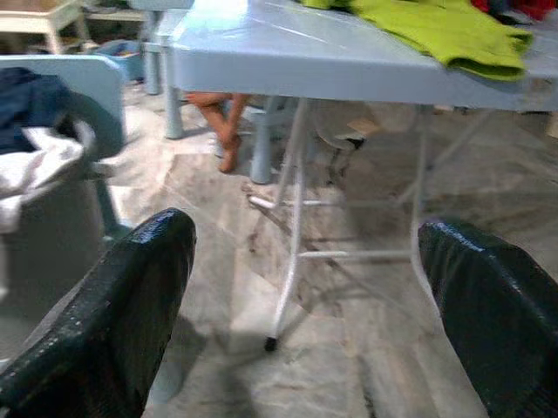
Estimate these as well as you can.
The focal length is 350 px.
The range from the camera to pixel (288, 174) is 943mm.
Between pixel (257, 147) and pixel (145, 278), the one that lies farther from the camera is pixel (257, 147).
The distance between the lens and pixel (112, 310) is 58mm.
Pixel (492, 311) lies at roughly 71mm from the camera.
The actual distance between pixel (359, 18) and pixel (355, 138) is close to 417mm.
In this photo, of pixel (359, 18) and pixel (355, 138), the more distant one is pixel (355, 138).
The estimated distance from pixel (492, 311) to pixel (145, 278) is 70mm.
A string stretched from pixel (288, 174) to pixel (112, 310) would measure 892mm.
